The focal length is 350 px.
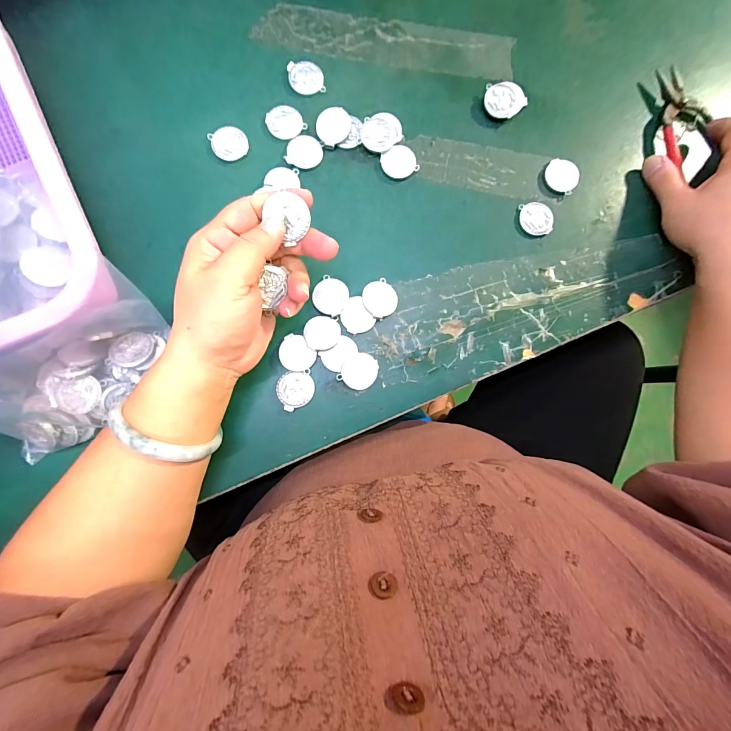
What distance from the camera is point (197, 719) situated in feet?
0.431

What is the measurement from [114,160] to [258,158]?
0.383 feet

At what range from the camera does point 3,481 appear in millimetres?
260

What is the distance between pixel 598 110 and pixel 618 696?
42.3cm

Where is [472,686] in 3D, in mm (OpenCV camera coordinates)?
(43, 131, 143)

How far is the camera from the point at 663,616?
0.148m

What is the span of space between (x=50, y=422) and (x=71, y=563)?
10.7 centimetres

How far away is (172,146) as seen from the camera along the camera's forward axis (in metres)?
0.294

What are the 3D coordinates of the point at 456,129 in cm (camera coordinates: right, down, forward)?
(8.1, -20.9, 31.0)

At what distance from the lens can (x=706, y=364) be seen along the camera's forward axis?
0.926 feet

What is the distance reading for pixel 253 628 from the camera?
6.13 inches

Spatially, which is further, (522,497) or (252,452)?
(252,452)

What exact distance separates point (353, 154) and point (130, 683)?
37.1 centimetres

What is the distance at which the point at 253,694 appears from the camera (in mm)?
134

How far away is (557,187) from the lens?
31.0cm

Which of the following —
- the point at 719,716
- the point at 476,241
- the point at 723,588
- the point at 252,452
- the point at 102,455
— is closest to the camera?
the point at 719,716

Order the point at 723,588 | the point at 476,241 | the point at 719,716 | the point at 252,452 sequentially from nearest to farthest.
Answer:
the point at 719,716 → the point at 723,588 → the point at 252,452 → the point at 476,241

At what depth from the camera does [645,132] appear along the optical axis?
1.048ft

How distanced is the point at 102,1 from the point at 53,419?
1.177 feet

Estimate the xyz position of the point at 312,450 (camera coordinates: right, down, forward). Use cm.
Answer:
(-4.2, 6.8, 28.0)

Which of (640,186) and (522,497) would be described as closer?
(522,497)

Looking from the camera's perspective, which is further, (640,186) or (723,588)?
(640,186)

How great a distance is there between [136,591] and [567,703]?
0.221 m
